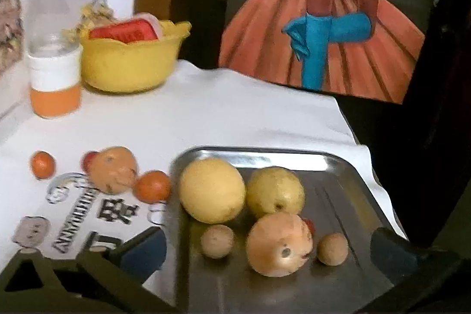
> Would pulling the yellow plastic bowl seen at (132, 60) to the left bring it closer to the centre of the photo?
no
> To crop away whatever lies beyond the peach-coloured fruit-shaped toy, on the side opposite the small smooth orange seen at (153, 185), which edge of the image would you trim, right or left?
right
